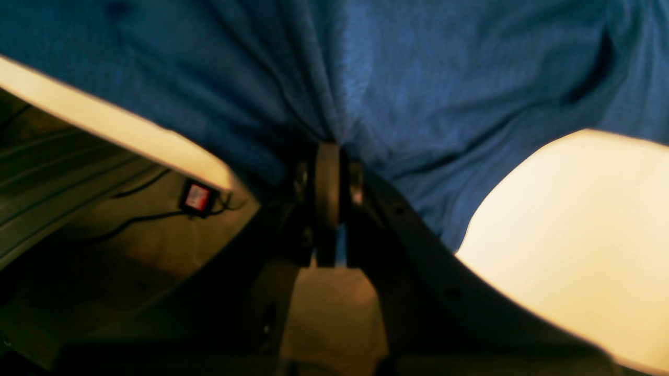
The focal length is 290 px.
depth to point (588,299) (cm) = 25.0
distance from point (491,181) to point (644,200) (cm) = 14.4
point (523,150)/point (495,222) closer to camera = point (523,150)
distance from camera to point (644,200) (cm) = 21.6
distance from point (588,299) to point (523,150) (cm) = 17.7
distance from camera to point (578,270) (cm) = 23.7
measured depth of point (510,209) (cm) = 20.9
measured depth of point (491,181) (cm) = 18.0
